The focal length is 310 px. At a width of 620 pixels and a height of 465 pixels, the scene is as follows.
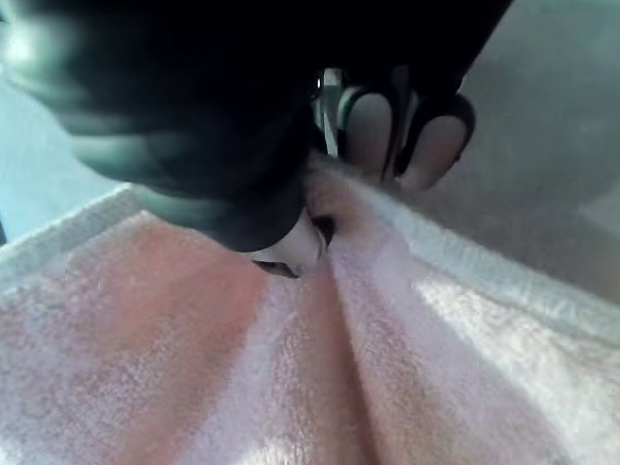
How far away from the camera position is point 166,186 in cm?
6.0

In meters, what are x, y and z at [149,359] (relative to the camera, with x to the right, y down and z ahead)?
(-0.049, 0.039, 0.095)

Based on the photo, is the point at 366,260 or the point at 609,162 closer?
the point at 366,260

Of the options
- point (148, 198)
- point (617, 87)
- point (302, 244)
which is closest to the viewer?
point (148, 198)

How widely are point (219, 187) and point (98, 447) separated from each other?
3.42 inches

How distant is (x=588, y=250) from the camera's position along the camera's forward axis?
13.7 cm

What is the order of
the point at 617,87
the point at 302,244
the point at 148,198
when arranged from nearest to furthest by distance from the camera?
the point at 148,198, the point at 302,244, the point at 617,87

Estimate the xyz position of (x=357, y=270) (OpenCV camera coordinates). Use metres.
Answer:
(0.016, 0.013, 0.107)

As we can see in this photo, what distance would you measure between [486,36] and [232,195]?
0.07 m

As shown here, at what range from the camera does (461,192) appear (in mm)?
142

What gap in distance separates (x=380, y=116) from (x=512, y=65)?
3.19 inches

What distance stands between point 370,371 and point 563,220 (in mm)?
109

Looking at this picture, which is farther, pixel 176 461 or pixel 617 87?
pixel 617 87

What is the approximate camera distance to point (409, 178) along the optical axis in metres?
0.11

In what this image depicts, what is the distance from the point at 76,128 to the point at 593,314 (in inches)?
6.02

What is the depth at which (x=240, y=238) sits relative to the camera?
0.08 m

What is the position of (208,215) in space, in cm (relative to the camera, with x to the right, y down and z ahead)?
(-2.2, -0.4, 6.9)

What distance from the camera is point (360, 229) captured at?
107 millimetres

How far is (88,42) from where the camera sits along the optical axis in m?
0.04

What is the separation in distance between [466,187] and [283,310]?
9.8cm

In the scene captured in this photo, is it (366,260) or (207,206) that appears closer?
(207,206)

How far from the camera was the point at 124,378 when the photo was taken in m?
0.09

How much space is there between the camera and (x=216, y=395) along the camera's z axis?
98 mm
